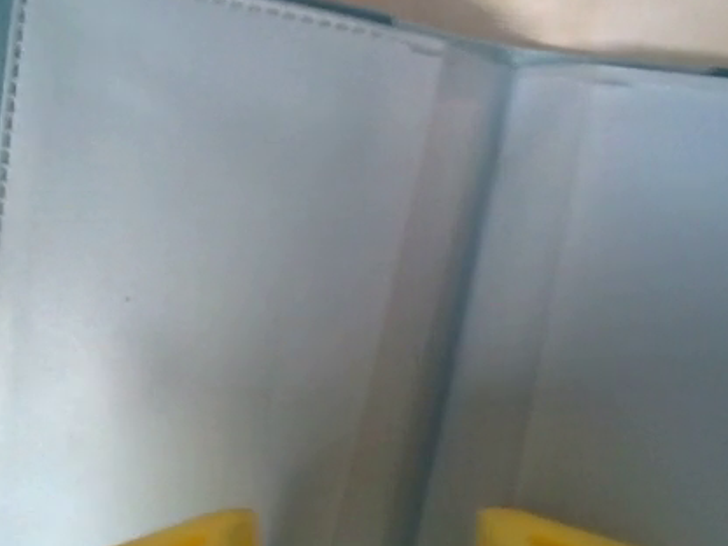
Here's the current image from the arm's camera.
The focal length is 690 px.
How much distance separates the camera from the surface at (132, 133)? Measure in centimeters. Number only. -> 8.8
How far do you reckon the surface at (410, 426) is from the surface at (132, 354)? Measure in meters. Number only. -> 0.039
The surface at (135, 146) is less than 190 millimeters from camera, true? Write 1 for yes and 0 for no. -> 1
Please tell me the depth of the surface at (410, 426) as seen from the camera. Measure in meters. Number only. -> 0.096
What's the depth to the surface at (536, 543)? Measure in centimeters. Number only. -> 7.9
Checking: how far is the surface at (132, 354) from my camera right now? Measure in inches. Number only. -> 3.6
